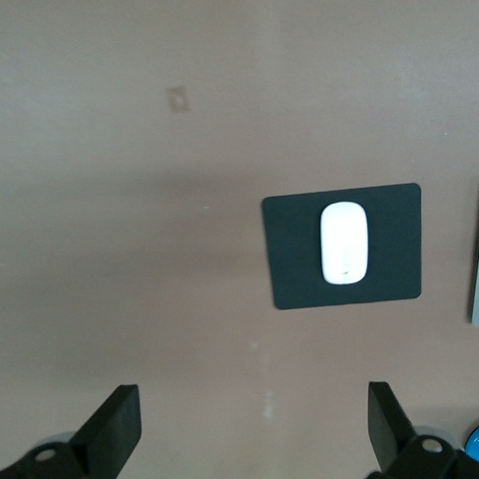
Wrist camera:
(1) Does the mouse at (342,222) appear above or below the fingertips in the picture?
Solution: above
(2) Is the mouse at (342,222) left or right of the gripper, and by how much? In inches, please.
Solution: right by 3.5 in
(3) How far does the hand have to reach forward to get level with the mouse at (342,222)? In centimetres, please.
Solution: 34.3 cm
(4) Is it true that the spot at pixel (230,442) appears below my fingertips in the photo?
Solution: yes
